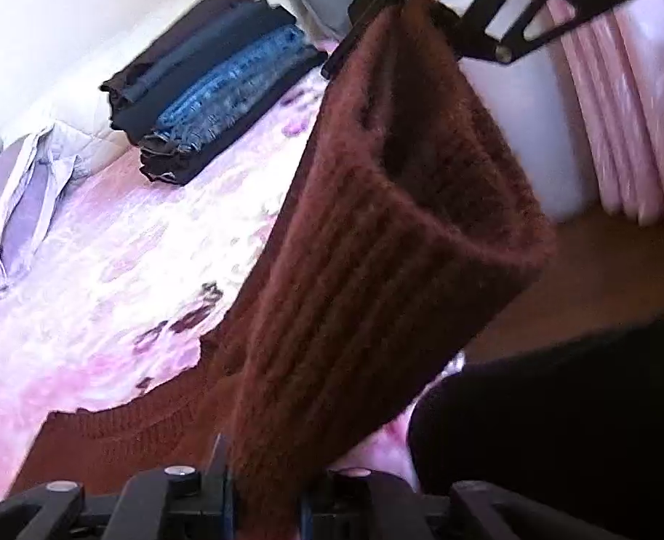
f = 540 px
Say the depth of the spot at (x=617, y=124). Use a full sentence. Along the camera's viewing axis, the spot at (x=617, y=124) is 30.9 inches out.
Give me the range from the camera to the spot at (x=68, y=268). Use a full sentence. The distance from the camera to the spot at (x=68, y=268) comes out to 32.8 inches.
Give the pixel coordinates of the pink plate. I don't see the pink plate anywhere in the frame.
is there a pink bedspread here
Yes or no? yes
